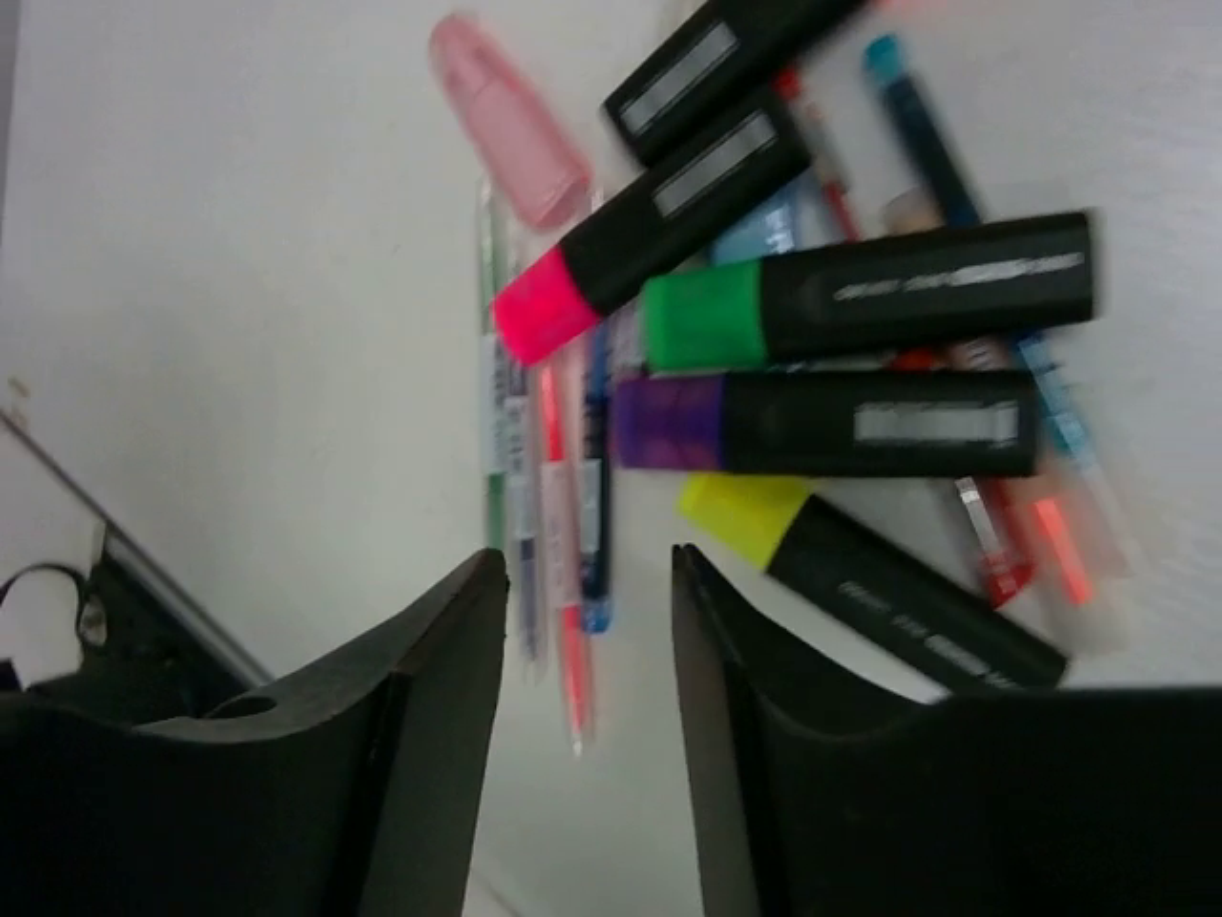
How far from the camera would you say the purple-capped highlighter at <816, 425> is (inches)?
About 7 inches
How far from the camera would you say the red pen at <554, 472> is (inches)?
About 10 inches
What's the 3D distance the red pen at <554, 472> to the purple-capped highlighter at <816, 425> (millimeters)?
About 98 millimeters
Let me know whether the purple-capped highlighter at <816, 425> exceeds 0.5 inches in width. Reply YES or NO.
YES
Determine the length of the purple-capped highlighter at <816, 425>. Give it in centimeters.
About 10 centimeters
